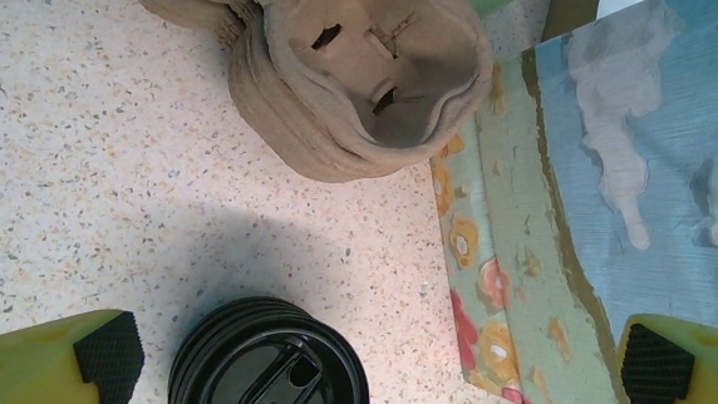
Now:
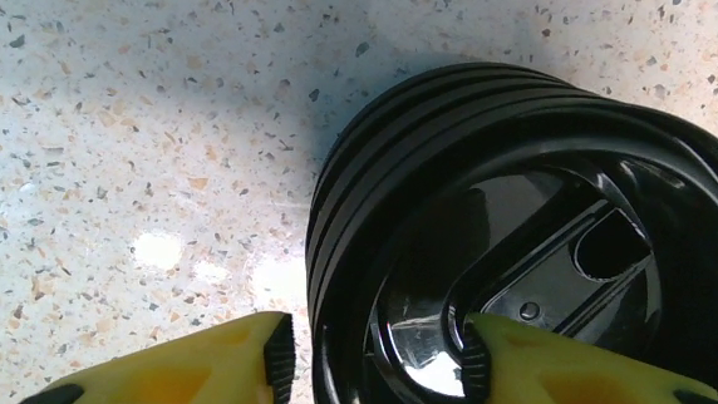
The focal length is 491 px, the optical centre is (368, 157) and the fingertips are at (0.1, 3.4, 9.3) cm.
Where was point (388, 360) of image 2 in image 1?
out of view
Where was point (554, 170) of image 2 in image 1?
[277, 341]
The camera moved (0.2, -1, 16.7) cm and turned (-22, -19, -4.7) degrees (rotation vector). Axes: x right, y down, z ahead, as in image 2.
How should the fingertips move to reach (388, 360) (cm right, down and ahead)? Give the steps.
In image 1: out of view, so can't triangulate
Depth ≈ 9.7 cm
Right of the camera = (x - centre x) · depth / focal length = (388 - 368) · 9.7 / 491 = 0.4 cm
Down from the camera = (y - centre y) · depth / focal length = (360 - 157) · 9.7 / 491 = 4.0 cm
From the fingertips = (right, down, depth) - fingertips = (0.4, 4.0, 9.7) - (0.1, 3.4, 9.3) = (0.3, 0.6, 0.4) cm
Between the fingers? yes
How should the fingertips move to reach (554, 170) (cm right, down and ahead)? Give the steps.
In image 1: (277, 341)
Lens distortion: small
Without the rotation = (277, 341) rotated by (22, 19, 4.7) degrees = (437, 142)
Disparity in x = 437 - 554 = -117 px
Pixels from centre = 437 - 368 = 69 px
Depth = (focal length · move right - pixels from centre · move ahead) / disparity = (491 · 0.2 - 69 · 16.7) / (-117) = (98.2 - 1152.3) / (-117) = -1054.1 / (-117) = 9.0 cm
Right of the camera = (x - centre x) · depth / focal length = (554 - 368) · 9.0 / 491 = 3.4 cm
Down from the camera = (y - centre y) · depth / focal length = (170 - 157) · 9.0 / 491 = 0.2 cm
From the fingertips = (right, down, depth) - fingertips = (3.4, 0.2, 9.0) - (0.1, 3.4, 9.3) = (3.3, -3.2, -0.3) cm
Between the fingers? no
